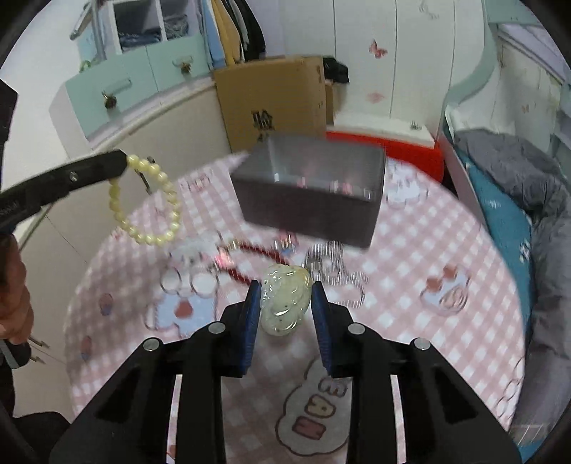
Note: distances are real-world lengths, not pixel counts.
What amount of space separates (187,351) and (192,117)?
0.970 metres

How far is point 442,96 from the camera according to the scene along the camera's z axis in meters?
0.968

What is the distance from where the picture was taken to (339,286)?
18.6cm

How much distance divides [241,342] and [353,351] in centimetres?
4.2

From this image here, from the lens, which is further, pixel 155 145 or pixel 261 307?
pixel 155 145

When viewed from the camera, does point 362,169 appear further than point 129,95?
No

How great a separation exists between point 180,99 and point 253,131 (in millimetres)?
384

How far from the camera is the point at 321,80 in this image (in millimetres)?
878

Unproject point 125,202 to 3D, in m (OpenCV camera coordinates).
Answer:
(-0.540, -0.102, 0.602)

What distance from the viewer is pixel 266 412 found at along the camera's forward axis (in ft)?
0.399

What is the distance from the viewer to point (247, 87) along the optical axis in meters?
0.788

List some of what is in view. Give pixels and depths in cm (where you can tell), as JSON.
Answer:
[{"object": "bracelet", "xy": [150, 203]}, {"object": "red bead string", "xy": [246, 257]}, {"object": "grey open box", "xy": [306, 210], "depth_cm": 19.9}, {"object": "pale green carved pendant", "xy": [285, 303], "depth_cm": 12.5}, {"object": "silver chain", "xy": [332, 263]}]

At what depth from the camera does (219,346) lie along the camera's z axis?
2.81 inches

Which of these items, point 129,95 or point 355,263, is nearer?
point 355,263

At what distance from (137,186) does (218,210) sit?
57.5 cm

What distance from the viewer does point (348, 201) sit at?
17.3cm

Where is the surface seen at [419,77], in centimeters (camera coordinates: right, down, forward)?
(86.5, -99.4, 95.5)

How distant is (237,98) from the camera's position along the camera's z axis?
0.842 m
